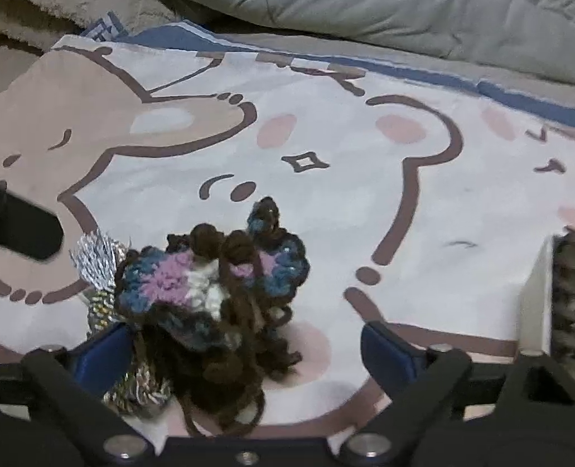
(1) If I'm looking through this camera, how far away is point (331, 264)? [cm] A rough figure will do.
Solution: 24 cm
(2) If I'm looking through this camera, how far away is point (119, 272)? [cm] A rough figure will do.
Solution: 16 cm
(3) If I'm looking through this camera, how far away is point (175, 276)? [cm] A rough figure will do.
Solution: 16 cm
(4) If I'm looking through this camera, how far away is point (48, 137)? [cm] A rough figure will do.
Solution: 37 cm
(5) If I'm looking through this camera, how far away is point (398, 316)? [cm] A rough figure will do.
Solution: 22 cm
